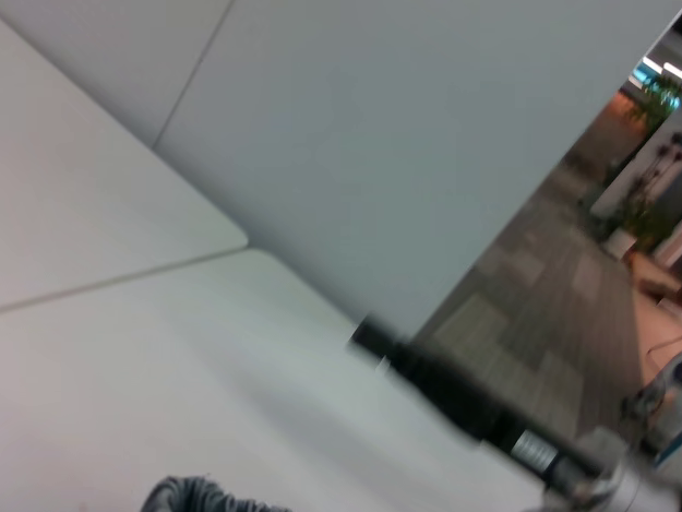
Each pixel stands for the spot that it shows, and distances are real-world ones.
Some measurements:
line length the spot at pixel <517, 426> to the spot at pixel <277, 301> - 32.0 cm
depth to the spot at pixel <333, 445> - 52.1 cm
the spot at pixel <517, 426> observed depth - 39.1 cm
